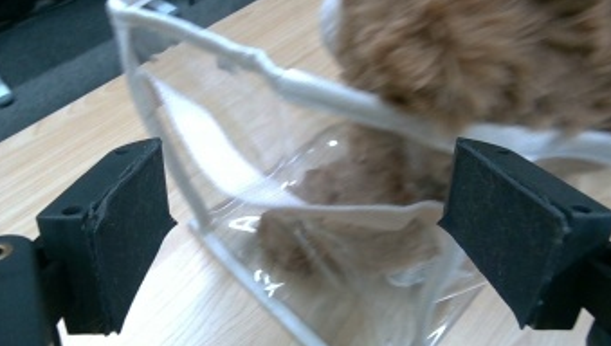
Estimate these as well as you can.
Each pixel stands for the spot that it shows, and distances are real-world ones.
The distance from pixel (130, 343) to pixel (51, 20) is 205 centimetres.
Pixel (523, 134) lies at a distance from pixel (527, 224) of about 6 centimetres.
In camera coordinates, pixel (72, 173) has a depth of 37 centimetres.
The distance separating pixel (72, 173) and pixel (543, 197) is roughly 40 centimetres.
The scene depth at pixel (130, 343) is 27 centimetres.
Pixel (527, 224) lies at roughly 8 centimetres from the camera.
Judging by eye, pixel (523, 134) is 13 centimetres from the camera.
